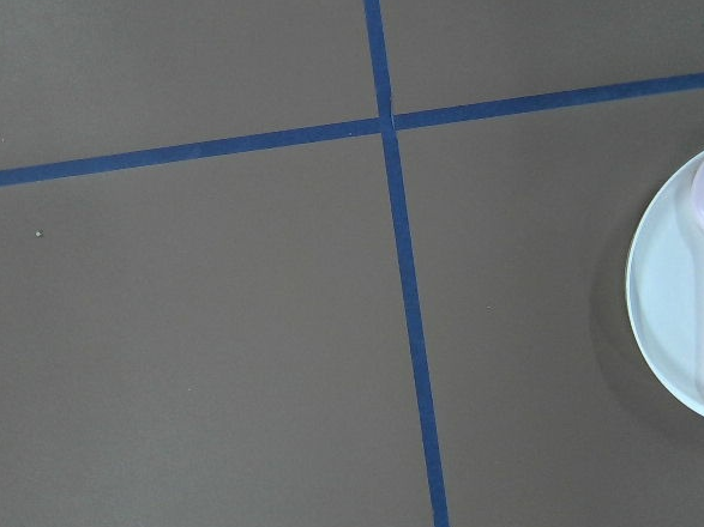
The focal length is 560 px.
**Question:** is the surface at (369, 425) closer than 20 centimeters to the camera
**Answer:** no

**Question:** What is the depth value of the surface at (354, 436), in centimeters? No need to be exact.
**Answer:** 36 centimeters

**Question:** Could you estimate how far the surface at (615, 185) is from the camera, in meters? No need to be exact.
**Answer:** 0.35 meters

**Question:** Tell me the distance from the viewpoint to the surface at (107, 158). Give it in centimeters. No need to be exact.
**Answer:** 36 centimeters

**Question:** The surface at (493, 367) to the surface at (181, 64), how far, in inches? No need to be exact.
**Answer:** 11 inches

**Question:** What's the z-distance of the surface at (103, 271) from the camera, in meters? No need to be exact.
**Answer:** 0.36 meters

